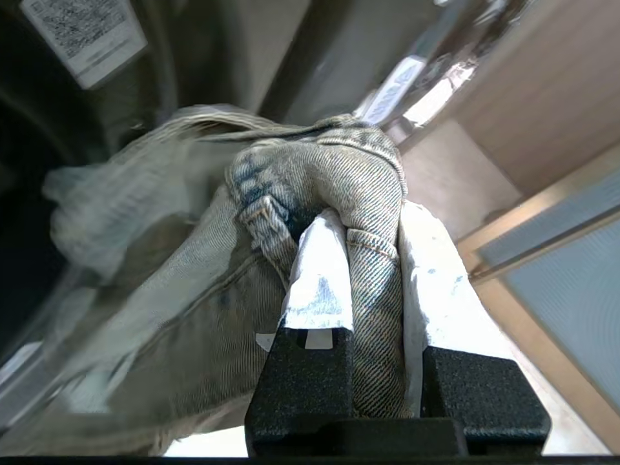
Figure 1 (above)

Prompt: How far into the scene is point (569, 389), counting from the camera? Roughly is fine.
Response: approx. 1.14m

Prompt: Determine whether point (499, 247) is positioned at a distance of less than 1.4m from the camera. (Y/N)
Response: Y

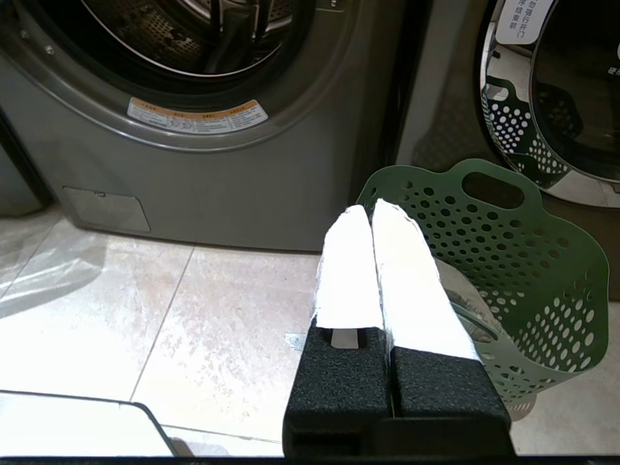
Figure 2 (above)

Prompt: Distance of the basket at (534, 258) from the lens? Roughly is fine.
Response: approx. 0.72m

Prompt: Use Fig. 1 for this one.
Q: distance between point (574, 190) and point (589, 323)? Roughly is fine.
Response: approx. 0.37m

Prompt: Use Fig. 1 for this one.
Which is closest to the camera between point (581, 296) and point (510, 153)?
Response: point (581, 296)

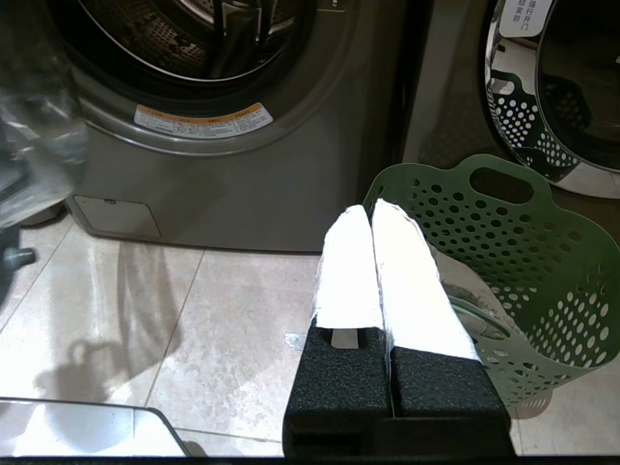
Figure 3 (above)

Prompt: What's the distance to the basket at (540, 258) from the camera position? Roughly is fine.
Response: approx. 0.72m

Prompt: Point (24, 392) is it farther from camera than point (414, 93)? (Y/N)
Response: Y

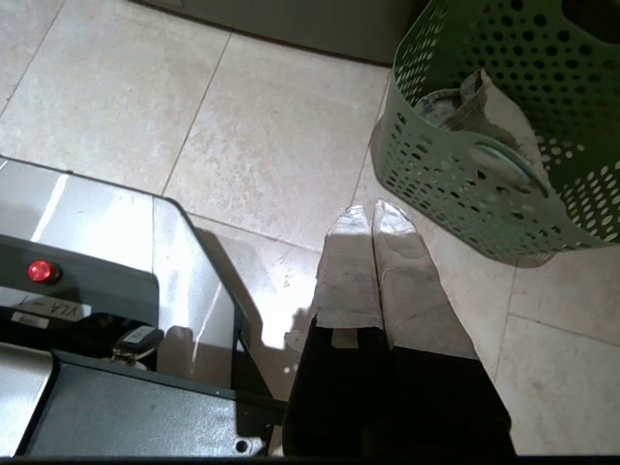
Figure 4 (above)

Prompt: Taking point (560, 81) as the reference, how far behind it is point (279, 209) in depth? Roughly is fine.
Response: approx. 0.16m

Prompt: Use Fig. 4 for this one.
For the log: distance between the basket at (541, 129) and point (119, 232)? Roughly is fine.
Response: approx. 0.72m

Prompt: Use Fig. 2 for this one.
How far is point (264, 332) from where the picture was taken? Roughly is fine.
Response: approx. 0.86m

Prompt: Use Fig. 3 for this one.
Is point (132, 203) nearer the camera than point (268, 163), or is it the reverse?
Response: point (268, 163)

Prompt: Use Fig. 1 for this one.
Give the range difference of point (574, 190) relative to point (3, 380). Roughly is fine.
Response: approx. 0.42m

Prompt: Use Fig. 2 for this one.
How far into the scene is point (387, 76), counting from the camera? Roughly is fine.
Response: approx. 0.65m

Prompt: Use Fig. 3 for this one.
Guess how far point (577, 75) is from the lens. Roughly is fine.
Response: approx. 0.55m

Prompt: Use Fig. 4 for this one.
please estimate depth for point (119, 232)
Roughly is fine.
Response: approx. 0.51m

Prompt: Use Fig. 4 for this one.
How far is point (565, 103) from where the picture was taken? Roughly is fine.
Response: approx. 0.66m

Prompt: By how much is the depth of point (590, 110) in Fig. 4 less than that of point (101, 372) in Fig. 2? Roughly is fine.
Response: 0.16m

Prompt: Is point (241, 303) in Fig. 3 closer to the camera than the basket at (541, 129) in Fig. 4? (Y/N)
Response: N

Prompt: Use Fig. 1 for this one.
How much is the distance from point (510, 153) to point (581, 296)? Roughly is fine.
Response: approx. 0.72m

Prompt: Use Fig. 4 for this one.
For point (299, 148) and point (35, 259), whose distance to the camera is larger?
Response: point (299, 148)

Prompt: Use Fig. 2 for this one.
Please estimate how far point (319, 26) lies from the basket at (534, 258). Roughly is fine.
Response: approx. 0.53m

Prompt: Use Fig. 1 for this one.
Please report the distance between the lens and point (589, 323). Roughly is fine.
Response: approx. 0.99m

